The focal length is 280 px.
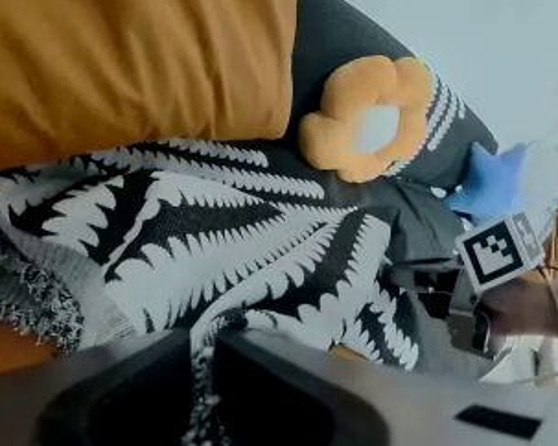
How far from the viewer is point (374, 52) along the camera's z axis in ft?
1.599

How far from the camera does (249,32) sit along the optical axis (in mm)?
247

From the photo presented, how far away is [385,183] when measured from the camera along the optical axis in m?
0.748

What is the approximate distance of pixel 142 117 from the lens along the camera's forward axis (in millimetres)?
174

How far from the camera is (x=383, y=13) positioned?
0.476m

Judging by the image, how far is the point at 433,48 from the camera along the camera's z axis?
0.587m

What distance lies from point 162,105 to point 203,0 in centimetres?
9.5

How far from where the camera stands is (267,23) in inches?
10.34

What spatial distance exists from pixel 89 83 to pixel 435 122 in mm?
803

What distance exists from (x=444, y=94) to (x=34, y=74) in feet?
2.749

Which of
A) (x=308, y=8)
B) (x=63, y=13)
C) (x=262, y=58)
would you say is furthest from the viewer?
(x=308, y=8)

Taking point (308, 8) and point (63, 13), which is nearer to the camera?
point (63, 13)

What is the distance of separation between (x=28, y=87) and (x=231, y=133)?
0.198m

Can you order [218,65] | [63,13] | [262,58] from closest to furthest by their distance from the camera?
[63,13]
[218,65]
[262,58]

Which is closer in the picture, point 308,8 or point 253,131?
point 253,131

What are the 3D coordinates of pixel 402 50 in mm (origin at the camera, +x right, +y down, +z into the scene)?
(270, -338, 516)

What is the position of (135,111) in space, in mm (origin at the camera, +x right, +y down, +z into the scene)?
(-98, -79, 166)

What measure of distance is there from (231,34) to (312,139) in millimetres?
315

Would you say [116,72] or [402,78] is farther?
[402,78]

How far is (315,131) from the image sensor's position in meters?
0.508

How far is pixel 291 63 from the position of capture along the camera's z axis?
42.5cm

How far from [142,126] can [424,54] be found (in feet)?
2.269

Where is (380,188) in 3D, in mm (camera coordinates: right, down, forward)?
(251, -80, 701)
